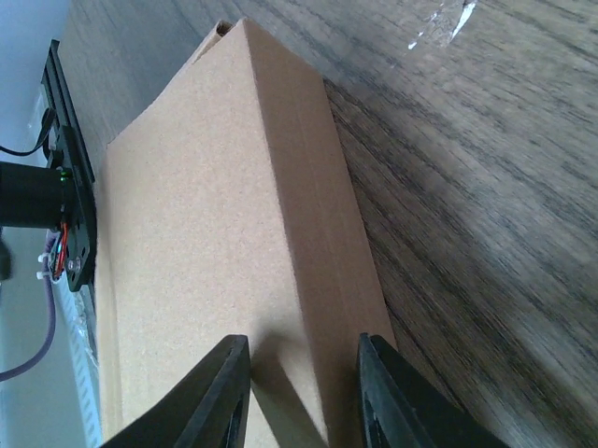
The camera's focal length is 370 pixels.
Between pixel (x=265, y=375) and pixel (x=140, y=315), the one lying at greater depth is pixel (x=140, y=315).
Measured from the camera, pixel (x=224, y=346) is 84 mm away.
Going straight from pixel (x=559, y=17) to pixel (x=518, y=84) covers 19 mm.
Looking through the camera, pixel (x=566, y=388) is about 92 mm away.
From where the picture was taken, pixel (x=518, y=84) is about 104 mm away.
